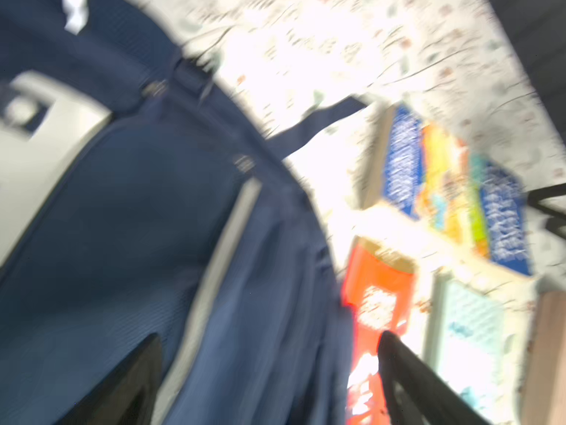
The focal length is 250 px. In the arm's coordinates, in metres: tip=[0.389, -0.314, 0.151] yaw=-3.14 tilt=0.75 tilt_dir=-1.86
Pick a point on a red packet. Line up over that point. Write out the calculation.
Red packet: pixel (379, 283)
Where the gripper would land: (234, 313)
Gap right in the image ~ 0.157 m
Gap up in the image ~ 0.015 m
Image right, in the arm's axes = (cos(yaw), sin(yaw)) = (cos(-3.14), sin(-3.14)) = (-1.000, -0.002)
Image up, in the arm's axes = (-sin(yaw), cos(yaw)) = (0.002, -1.000)
Move = gap right * image right + gap up * image up = 0.157 * (-1.000, -0.002) + 0.015 * (0.002, -1.000) = (-0.157, -0.015) m
Goal = tip + move = (0.389, -0.314) + (-0.157, -0.015) = (0.232, -0.329) m
Length of the move = sqrt((-0.157)**2 + (-0.015)**2) = 0.158 m
Lined up to begin with (within 0.02 m)? 0.158 >= 0.02, so no
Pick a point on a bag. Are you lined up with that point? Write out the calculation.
Bag: pixel (102, 186)
Where the gripper would land: (234, 313)
Gap right in the image ~ -0.090 m
Gap up in the image ~ 0.077 m
Image right, in the arm's axes = (cos(yaw), sin(yaw)) = (cos(-3.14), sin(-3.14)) = (-1.000, -0.002)
Image up, in the arm's axes = (-sin(yaw), cos(yaw)) = (0.002, -1.000)
Move = gap right * image right + gap up * image up = -0.090 * (-1.000, -0.002) + 0.077 * (0.002, -1.000) = (0.090, -0.077) m
Goal = tip + move = (0.389, -0.314) + (0.090, -0.077) = (0.479, -0.391) m
Length of the move = sqrt(0.090**2 + (-0.077)**2) = 0.118 m
Lined up (within 0.02 m)? 0.118 >= 0.02, so no
